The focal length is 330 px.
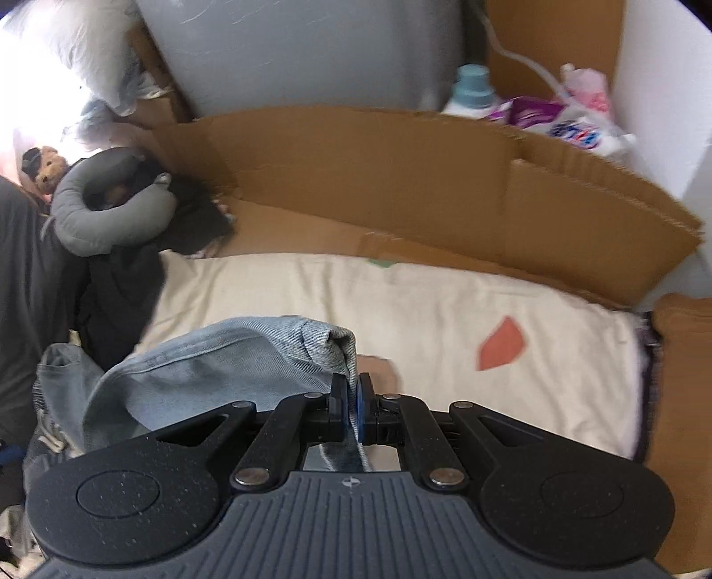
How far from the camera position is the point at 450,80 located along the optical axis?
37.5 cm

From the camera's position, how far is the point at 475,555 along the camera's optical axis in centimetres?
3.7

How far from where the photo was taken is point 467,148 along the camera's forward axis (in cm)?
31.9

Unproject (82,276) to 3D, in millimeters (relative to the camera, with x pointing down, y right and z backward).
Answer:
(-53, -515, -469)

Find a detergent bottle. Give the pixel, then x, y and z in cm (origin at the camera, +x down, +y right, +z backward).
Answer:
(472, 91), at (-26.9, 14.8, -34.0)

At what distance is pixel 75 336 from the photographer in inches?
19.24

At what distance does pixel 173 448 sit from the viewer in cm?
5.8

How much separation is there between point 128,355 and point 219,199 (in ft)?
1.19

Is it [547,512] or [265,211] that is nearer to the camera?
[547,512]

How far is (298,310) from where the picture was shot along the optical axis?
465mm

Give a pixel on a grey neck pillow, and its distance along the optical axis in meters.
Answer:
(111, 214), 0.449 meters

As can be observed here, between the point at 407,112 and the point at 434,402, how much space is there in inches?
13.26

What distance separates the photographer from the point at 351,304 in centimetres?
45.7

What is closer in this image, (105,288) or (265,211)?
(105,288)

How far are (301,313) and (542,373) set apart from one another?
1.081 ft

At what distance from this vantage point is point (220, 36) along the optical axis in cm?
32.2

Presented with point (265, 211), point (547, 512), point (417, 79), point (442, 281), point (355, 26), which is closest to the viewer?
point (547, 512)

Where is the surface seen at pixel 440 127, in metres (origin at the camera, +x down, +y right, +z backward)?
(-0.191, 0.091, -0.316)

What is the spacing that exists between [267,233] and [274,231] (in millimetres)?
14

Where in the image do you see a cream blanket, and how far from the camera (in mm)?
(401,303), 444 mm
